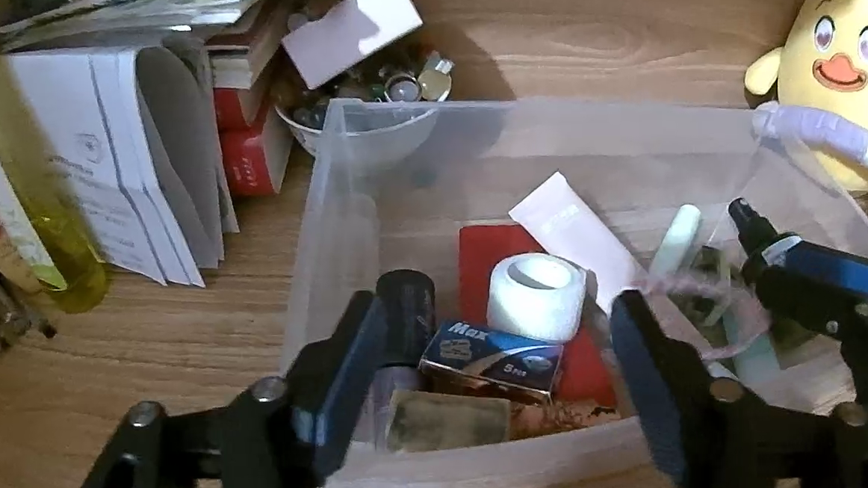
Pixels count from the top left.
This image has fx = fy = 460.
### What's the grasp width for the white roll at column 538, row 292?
About 1.5 in

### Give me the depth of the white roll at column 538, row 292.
About 6.8 in

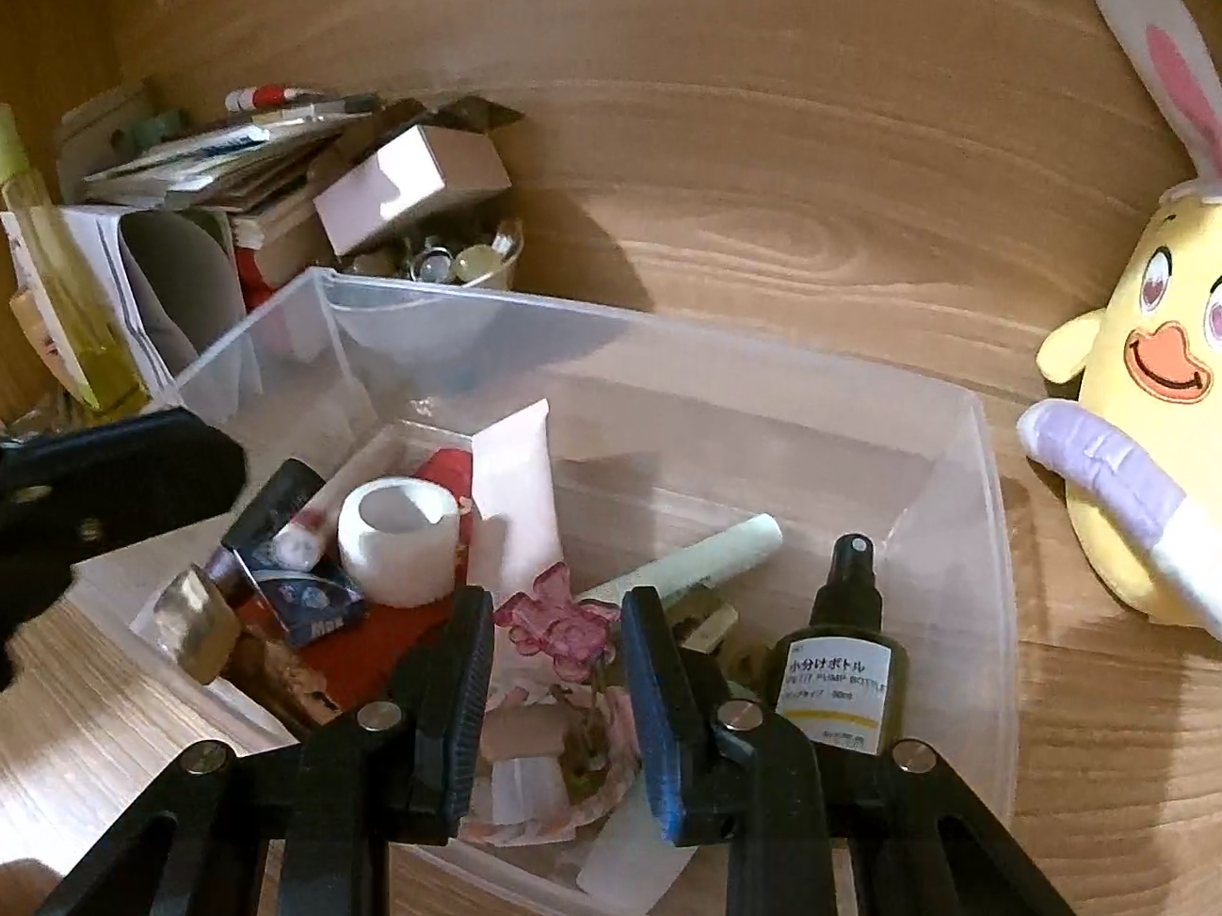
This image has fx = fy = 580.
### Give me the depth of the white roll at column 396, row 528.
About 7.1 in

